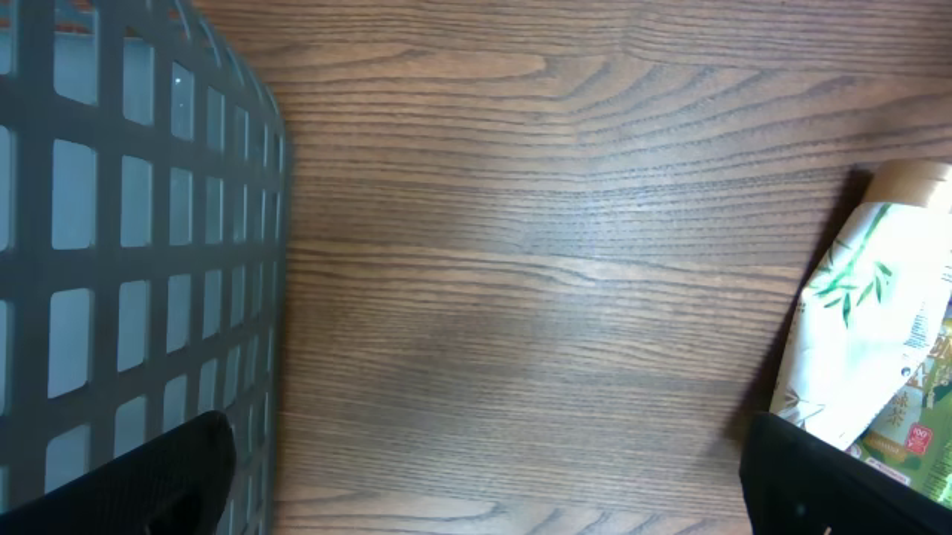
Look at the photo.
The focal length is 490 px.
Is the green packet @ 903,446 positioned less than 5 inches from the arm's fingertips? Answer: No
